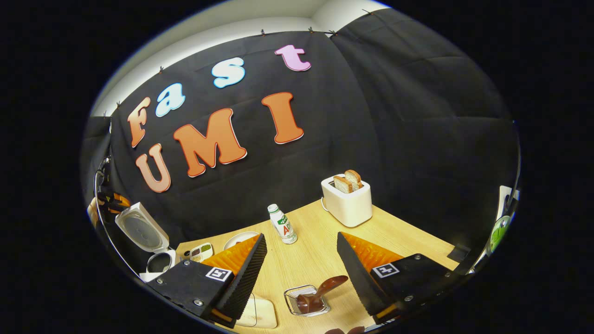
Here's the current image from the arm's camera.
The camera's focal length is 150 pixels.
1. Relative to the camera, is the white toaster at <348, 200> nearer than the small dish tray at <200, 252>? (yes/no)
Yes
2. Relative to the camera, is the wooden table at <404, 236> nearer than the plate at <234, 239>? (yes/no)
Yes
3. Relative to the camera, is pixel <304, 147> nearer than pixel <305, 255>? (yes/no)
No
